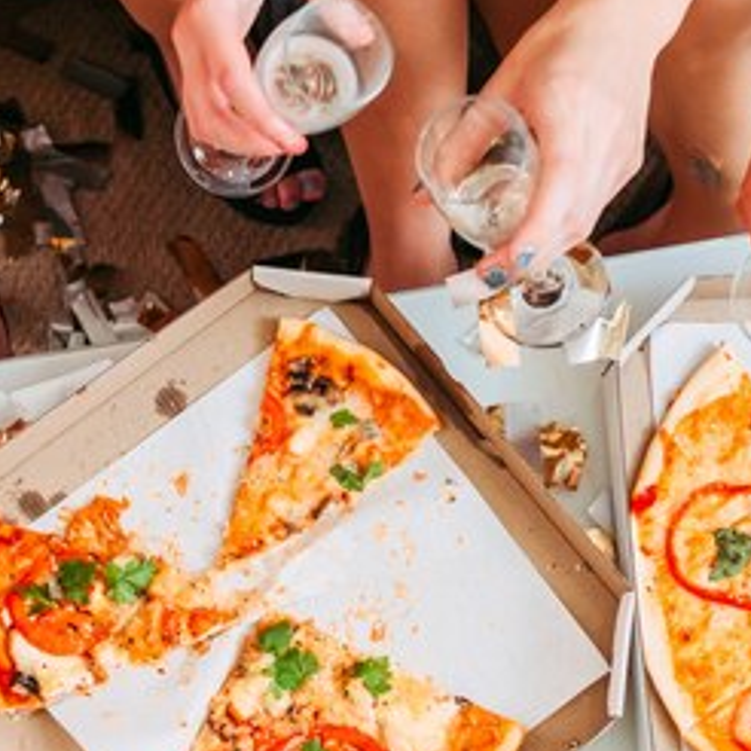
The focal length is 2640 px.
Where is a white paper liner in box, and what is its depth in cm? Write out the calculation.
Pixel: (328, 593)
Edge pixels: (53, 709), (535, 569)
Apparent size = sqrt((535 - 53)^2 + (709 - 569)^2) = 502 px
Actual size ≈ 26.5 cm
Depth = focal length * actual size / apparent size = 2640 * 26.5 / 502 = 139.4 cm
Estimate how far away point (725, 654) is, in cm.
138.8
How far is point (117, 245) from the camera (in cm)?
181.2
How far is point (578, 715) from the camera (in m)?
1.354
